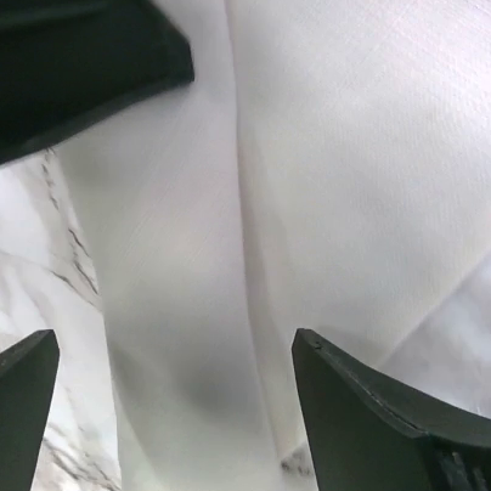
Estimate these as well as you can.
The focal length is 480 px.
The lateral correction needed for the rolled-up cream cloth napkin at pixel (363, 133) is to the right.
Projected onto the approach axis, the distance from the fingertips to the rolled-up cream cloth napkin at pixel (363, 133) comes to 41 millimeters.
